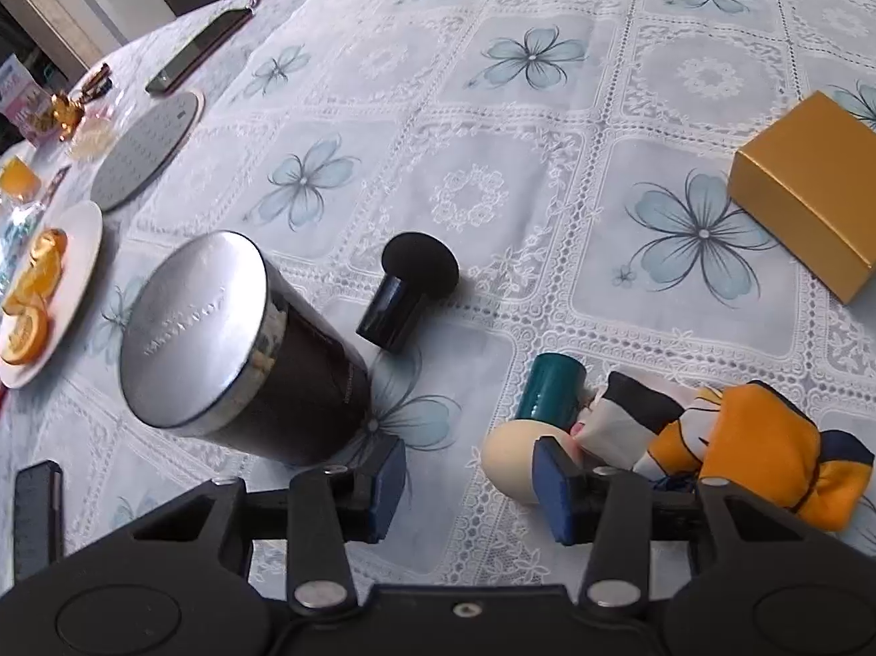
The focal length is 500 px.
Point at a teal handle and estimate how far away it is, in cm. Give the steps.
Location: (549, 391)
Edge pixels: (524, 383), (582, 397)
Span in the image = √((582 - 524)² + (397 - 383)²) = 60 px
True span ≈ 2.5 cm
Distance from the camera = focal length × true span / span in the image = 500 × 2.5 / 60 = 20.8 cm
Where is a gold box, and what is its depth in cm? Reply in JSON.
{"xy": [832, 192], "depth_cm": 18.2}
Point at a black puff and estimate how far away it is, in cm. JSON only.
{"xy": [409, 292], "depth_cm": 23.2}
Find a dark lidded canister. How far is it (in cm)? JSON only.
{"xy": [245, 358], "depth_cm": 15.2}
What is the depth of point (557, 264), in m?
0.244
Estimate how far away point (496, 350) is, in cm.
23.5
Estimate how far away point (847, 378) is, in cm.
18.1
